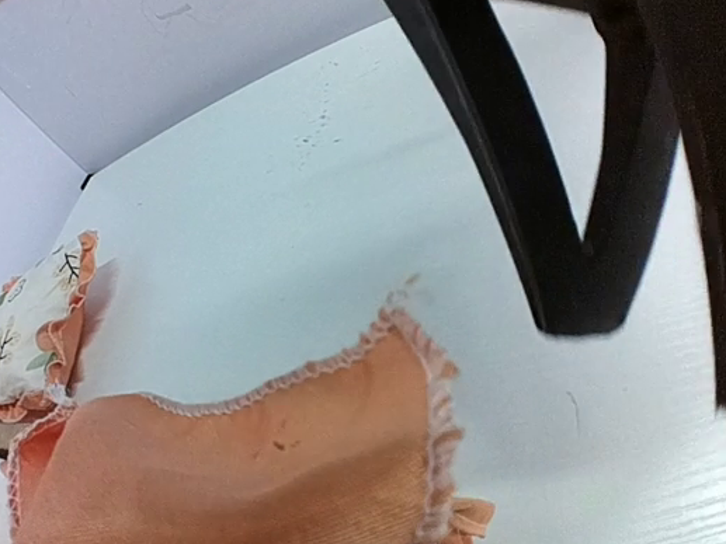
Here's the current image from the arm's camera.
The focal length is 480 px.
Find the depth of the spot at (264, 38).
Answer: 476 millimeters
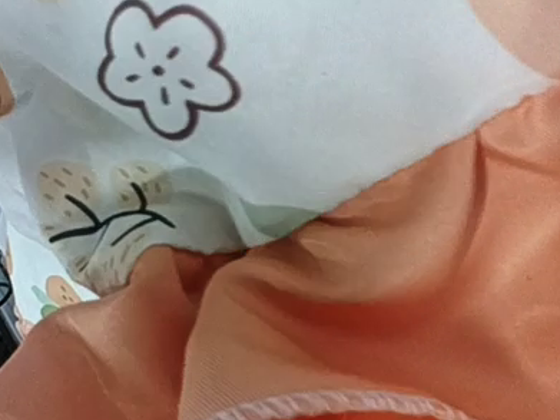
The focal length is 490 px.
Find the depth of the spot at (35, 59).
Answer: 84 millimeters
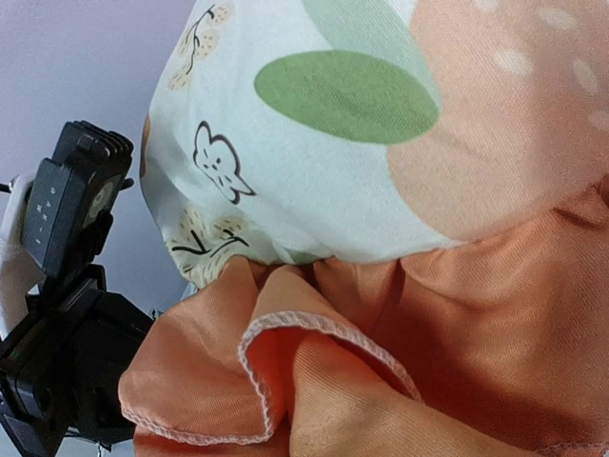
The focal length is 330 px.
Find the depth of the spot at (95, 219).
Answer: 109 millimeters
